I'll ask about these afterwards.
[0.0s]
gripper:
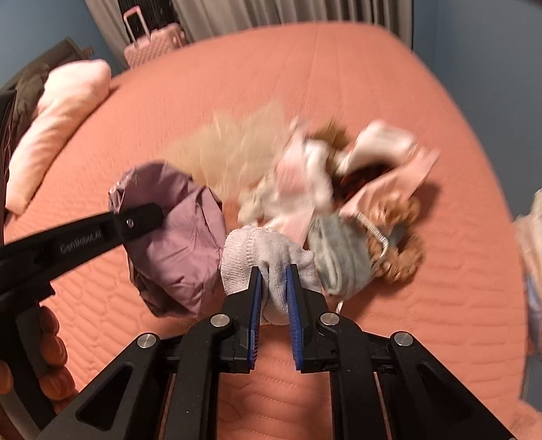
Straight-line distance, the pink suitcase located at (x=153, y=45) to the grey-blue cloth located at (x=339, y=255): 1.75m.
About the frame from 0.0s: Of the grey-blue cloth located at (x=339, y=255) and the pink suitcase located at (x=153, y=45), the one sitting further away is the pink suitcase.
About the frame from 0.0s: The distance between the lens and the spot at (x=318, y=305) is 0.09m.
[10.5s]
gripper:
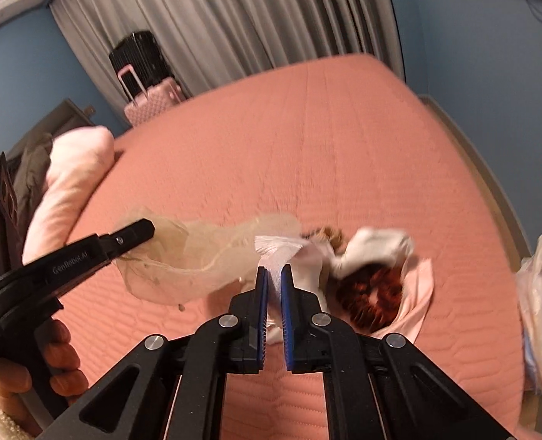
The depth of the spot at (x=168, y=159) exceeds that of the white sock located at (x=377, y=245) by 0.48m.
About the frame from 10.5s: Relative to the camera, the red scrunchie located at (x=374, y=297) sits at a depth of 0.23m.
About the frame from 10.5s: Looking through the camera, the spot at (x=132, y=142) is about 1.11m away.
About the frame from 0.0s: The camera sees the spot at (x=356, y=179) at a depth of 0.20m.
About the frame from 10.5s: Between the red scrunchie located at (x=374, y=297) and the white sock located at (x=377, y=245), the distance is 0.06m.
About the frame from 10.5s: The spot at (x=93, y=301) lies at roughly 0.38m from the camera.
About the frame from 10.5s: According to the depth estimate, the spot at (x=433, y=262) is 0.22m from the camera.
